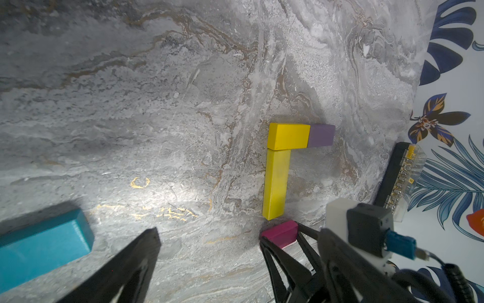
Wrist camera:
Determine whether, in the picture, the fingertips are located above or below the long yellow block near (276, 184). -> The fingertips appear below the long yellow block near (276, 184) in the picture.
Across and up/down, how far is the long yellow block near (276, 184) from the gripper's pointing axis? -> The gripper should go 4.8 centimeters to the right and 5.2 centimeters down.
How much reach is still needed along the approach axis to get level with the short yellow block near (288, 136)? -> 12.8 centimeters.
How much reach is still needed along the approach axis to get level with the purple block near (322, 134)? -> 16.0 centimeters.
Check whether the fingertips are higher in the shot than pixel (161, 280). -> Yes.
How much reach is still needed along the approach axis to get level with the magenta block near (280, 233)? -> 9.9 centimeters.
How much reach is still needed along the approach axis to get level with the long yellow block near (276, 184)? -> 10.8 centimeters.
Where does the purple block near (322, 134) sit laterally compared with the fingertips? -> Close to 12.0 centimeters to the right.
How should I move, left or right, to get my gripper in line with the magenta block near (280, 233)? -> Looks like right.
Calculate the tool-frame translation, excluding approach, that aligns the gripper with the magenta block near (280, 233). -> To center the magenta block near (280, 233) on the tool axis, the gripper moves 5.9 centimeters to the right and 12.6 centimeters down.
